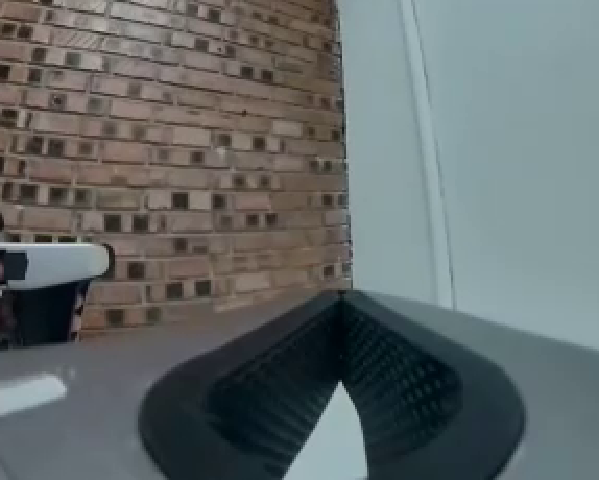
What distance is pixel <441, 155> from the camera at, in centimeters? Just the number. 74.4
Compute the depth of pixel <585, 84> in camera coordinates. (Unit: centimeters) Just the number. 39.9
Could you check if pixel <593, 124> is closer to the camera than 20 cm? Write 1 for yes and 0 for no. 0
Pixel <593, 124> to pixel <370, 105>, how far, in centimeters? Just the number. 69.2
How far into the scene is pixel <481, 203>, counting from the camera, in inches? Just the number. 26.3
